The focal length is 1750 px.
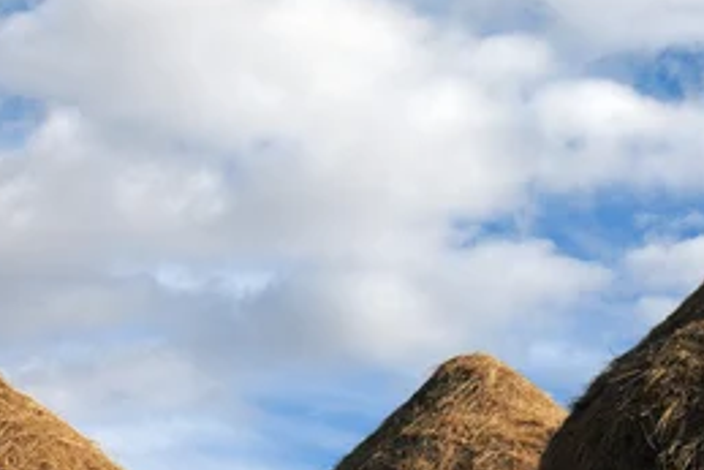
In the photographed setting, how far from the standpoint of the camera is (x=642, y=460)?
17.1 meters

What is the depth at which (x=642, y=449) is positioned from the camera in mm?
17113

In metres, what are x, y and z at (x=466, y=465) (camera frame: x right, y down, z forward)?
(1.56, 3.15, 23.78)

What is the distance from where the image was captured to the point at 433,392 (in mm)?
25550

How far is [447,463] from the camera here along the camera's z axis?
23804 mm

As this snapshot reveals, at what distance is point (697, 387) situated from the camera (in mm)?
17312

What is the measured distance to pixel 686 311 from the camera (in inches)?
750

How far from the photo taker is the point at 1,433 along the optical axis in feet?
65.2

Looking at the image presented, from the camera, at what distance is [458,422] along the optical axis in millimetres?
24597

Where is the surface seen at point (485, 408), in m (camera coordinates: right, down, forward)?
(1.90, 2.49, 24.96)

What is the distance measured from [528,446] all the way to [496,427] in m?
0.54

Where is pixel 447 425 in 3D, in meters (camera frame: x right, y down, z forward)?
(1.34, 2.67, 24.56)

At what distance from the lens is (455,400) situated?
82.4 ft
